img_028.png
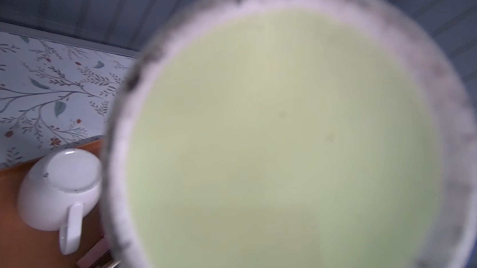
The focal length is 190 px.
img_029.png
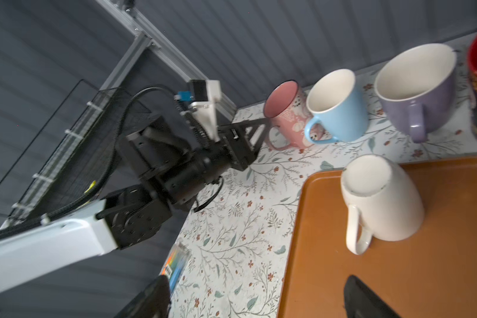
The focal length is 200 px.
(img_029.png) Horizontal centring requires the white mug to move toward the left.
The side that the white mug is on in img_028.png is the left.
